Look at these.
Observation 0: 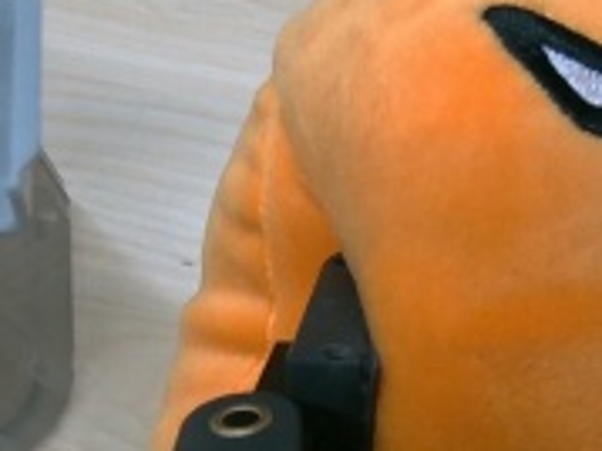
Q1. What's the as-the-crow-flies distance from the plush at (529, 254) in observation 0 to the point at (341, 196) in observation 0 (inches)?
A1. Approximately 0.9 in.

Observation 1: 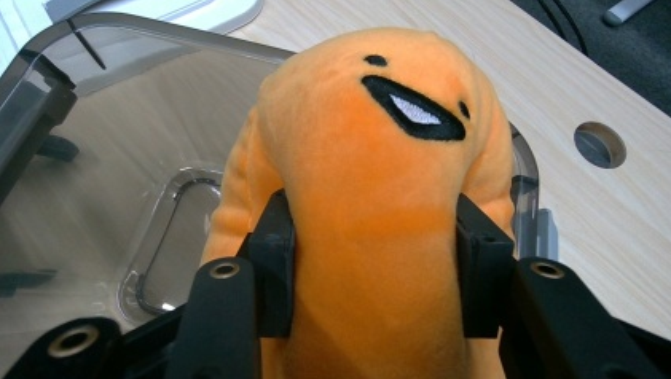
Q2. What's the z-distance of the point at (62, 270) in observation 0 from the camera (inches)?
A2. Approximately 11.3 in.

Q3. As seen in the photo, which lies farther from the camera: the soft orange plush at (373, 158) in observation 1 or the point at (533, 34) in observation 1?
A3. The point at (533, 34) in observation 1 is more distant.

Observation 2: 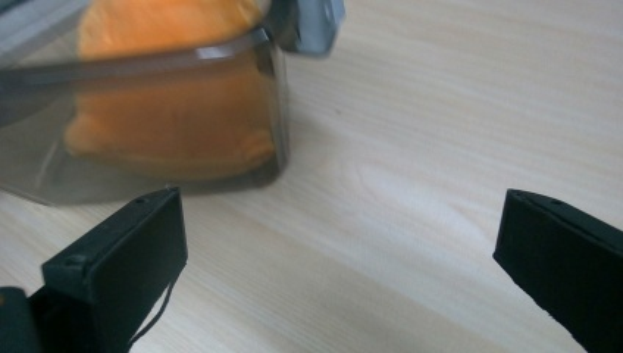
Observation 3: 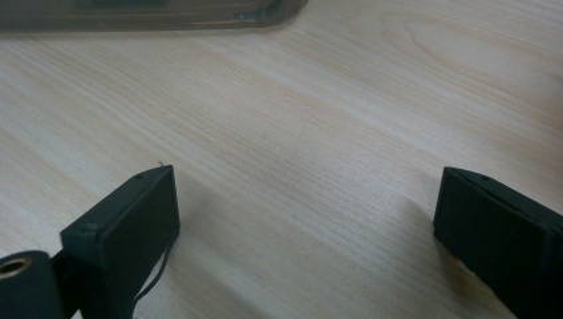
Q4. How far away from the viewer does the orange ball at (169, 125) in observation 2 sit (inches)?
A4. Around 6.1 in.

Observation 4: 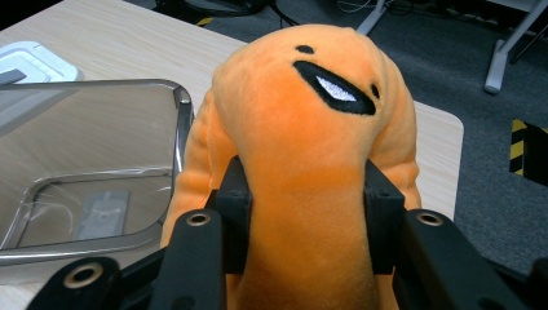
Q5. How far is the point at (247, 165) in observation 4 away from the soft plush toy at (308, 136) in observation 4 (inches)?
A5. My estimate is 0.7 in.

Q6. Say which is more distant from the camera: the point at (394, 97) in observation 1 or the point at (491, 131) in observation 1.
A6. I'd go with the point at (491, 131) in observation 1.

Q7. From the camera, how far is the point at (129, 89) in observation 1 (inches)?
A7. The point at (129, 89) in observation 1 sits about 7.9 in away.

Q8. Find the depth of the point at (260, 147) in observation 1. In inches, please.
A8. 3.7 in or so.

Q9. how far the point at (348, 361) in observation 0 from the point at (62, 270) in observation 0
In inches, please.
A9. My estimate is 9.2 in.

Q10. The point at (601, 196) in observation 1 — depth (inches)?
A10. That's 11.9 in.

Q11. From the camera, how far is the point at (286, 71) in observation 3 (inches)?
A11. That's 5.3 in.

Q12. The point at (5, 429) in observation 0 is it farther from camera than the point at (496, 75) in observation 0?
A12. yes

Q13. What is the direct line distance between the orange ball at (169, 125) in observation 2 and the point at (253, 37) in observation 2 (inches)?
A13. roughly 2.7 in

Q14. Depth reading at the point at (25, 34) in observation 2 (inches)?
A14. That's 13.5 in.

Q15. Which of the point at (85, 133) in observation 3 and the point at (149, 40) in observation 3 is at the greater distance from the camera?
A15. The point at (149, 40) in observation 3, it's more distant.

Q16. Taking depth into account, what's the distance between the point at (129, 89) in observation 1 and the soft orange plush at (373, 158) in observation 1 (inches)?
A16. I'd say 7.5 in.

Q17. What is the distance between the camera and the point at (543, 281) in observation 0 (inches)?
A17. That's 2.7 in.

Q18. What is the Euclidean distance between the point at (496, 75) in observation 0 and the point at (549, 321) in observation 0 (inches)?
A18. Straight line: 1.0 in.

